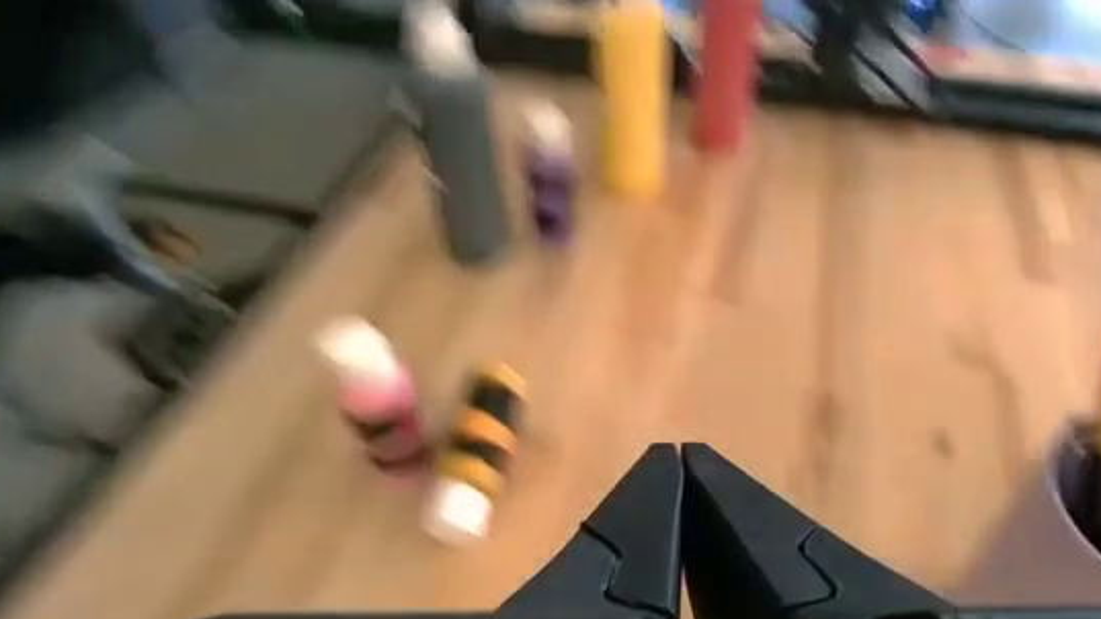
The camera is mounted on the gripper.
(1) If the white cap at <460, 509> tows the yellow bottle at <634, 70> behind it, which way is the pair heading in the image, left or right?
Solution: left
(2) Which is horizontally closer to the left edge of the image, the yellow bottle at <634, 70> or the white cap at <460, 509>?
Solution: the white cap
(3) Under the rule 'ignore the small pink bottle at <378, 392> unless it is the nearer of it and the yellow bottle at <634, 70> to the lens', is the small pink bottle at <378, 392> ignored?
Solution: no
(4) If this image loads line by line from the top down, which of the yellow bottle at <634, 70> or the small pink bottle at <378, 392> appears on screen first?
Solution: the yellow bottle
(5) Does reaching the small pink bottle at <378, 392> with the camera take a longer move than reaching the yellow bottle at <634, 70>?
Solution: no
